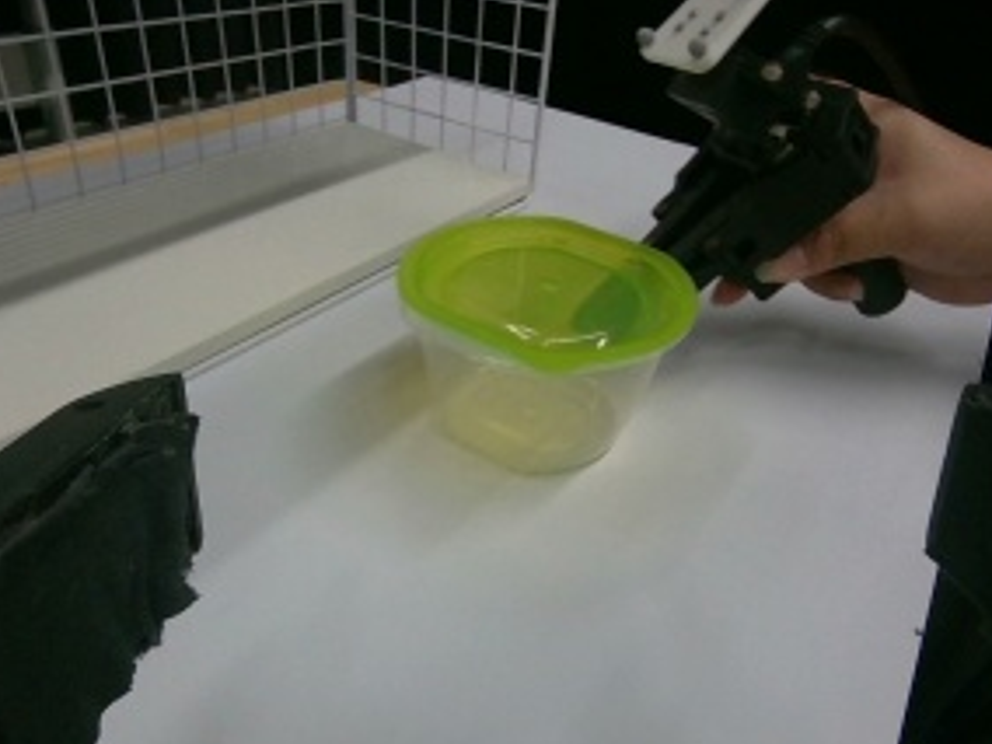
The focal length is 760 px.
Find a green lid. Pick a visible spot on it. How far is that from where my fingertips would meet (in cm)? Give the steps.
Where the fingertips would meet: at (557, 431), depth ≈ 11.4 cm
Green lid: at (546, 288), depth ≈ 30.5 cm
Ahead = object depth - fingertip depth = 30.5 - 11.4 = 19.1 cm
Right of the fingertips ≈ 1.2 cm
Down from the fingertips ≈ -4.5 cm
Straight-line distance = √(ahead² + right² + down²) = √(19.1² + 1.2² + (-4.5)²) = 19.7 cm
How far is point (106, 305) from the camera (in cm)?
31.7
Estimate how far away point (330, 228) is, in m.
0.397
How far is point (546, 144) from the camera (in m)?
0.583
